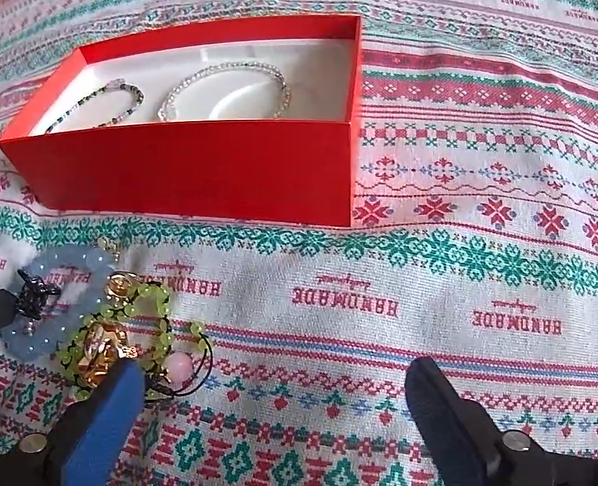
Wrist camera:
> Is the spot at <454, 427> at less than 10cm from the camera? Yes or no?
yes
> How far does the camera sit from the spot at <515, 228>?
around 15.1cm
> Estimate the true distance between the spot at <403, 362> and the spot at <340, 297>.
around 3.4cm
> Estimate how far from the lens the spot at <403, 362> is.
around 13.5cm
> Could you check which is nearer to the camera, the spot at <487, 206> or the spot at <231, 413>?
the spot at <231, 413>
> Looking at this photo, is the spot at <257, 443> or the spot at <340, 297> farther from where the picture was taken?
the spot at <340, 297>
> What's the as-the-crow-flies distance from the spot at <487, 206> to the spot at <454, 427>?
around 10.9cm
